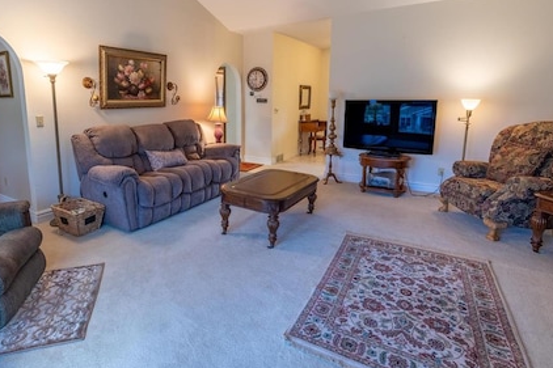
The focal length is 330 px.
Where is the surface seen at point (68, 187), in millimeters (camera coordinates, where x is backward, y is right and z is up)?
(-3629, -2456, -45)

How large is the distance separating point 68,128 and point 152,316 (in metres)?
2.59

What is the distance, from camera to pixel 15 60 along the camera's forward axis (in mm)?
2882

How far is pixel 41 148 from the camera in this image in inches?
128

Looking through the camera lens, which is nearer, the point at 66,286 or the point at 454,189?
the point at 66,286

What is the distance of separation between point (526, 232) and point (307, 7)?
3864 mm

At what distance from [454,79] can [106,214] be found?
4.65 meters

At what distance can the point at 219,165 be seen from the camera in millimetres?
4354

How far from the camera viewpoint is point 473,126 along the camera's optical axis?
15.3 ft

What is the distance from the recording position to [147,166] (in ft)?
13.0

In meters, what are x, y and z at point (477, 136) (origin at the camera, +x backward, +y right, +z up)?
(-4.69, 2.60, 0.66)

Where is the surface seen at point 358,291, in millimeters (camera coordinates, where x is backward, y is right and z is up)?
(-2467, 537, -720)

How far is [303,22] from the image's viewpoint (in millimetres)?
5342

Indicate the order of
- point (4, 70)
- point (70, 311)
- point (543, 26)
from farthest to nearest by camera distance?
point (543, 26), point (4, 70), point (70, 311)

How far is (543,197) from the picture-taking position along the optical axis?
3117 mm

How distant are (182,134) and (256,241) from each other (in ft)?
7.20

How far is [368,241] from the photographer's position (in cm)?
326

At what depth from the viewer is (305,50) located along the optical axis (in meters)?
7.37

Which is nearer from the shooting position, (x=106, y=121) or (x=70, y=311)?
(x=70, y=311)

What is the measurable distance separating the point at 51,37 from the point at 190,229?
2515 millimetres

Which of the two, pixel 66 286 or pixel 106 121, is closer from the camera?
pixel 66 286

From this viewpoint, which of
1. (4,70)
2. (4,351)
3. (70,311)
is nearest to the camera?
(4,351)

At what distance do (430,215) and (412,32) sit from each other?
251 cm
